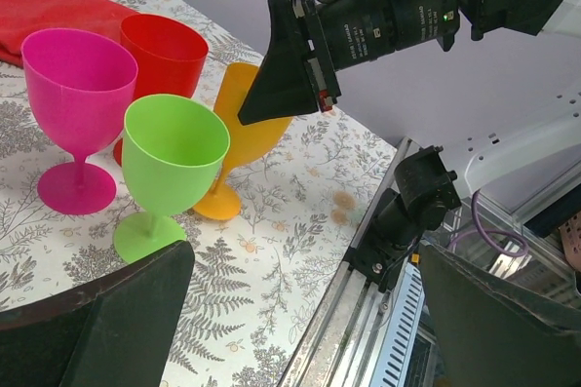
How far would my fingertips travel in a straight line to get to the pink cup located at x=80, y=74?
Answer:
32.2 cm
